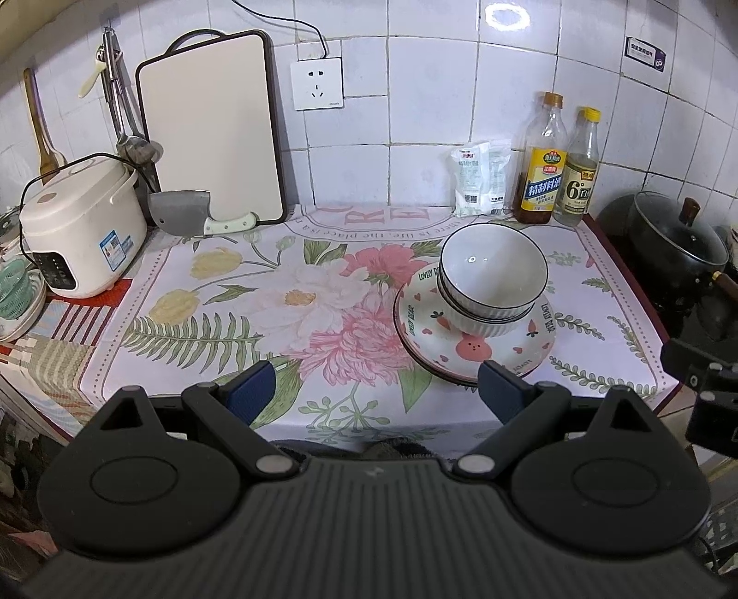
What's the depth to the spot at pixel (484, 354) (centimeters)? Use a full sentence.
From where the picture was taken, the spot at pixel (484, 354) is about 38.9cm away.
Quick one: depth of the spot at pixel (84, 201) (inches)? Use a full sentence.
The spot at pixel (84, 201) has a depth from the camera of 16.4in.
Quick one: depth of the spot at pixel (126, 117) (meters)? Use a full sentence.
Along the camera's viewing axis, the spot at pixel (126, 117) is 0.501m out.
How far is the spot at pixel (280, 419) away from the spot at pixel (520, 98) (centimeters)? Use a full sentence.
Going straight from the spot at pixel (280, 419) to the spot at pixel (520, 98) covers 64.2cm.
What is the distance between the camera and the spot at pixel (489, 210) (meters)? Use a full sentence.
The spot at pixel (489, 210) has a depth from the camera of 0.628m.
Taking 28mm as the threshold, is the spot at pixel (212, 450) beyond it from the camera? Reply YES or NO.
YES
